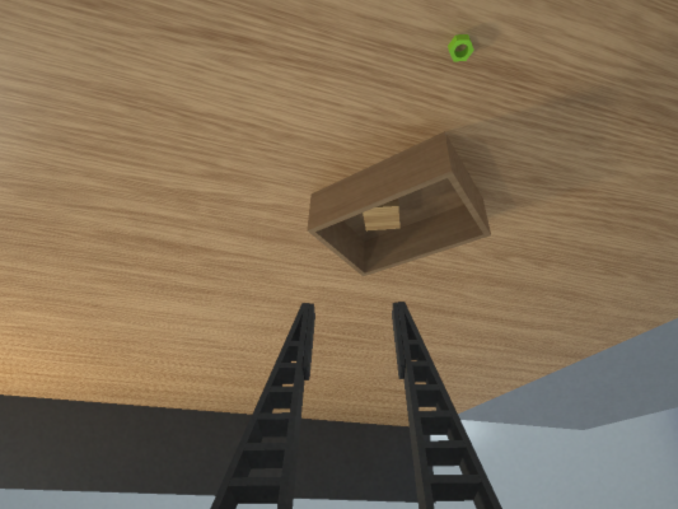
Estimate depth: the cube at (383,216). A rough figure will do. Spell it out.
thirty-two centimetres
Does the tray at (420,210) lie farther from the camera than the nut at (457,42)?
yes
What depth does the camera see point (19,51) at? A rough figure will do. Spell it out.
twenty-five centimetres
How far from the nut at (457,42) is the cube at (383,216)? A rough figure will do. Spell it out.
fourteen centimetres
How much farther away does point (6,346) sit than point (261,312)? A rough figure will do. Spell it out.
fifteen centimetres
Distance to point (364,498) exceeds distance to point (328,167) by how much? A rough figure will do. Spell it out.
seventy-three centimetres
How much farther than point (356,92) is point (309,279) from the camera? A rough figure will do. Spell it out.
twenty-one centimetres
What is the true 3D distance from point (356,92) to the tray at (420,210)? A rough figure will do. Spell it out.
thirteen centimetres
